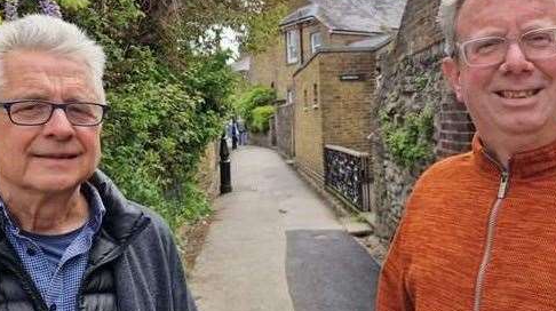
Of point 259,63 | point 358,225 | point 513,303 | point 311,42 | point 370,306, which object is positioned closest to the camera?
point 513,303

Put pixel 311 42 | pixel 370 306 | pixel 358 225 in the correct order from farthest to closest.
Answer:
pixel 311 42
pixel 358 225
pixel 370 306

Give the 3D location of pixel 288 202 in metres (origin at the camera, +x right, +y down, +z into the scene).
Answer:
(0.27, 1.15, 12.88)

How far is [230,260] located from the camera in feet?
25.2

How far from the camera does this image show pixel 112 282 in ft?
5.45

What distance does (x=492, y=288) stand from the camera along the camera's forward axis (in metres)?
1.37

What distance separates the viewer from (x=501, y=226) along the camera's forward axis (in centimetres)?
142

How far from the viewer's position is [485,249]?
1.43 metres

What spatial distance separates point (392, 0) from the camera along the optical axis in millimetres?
32460

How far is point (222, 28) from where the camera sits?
33.6 feet

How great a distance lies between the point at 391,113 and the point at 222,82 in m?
3.00

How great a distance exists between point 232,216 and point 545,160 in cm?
998

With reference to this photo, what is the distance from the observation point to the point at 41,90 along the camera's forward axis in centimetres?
158

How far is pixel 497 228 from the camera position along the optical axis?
1.43 m

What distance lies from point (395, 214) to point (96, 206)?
594 cm

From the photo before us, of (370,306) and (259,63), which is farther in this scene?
(259,63)

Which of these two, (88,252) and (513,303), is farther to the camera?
(88,252)

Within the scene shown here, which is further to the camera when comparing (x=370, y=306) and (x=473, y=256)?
(x=370, y=306)

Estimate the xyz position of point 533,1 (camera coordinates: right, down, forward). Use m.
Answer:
(0.68, -0.41, 1.41)

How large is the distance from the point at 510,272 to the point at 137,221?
1145mm

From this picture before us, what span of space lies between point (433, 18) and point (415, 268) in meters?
4.37

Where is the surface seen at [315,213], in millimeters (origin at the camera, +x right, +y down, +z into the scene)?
(799, 1238, 11402)

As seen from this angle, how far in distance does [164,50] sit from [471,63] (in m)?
7.00
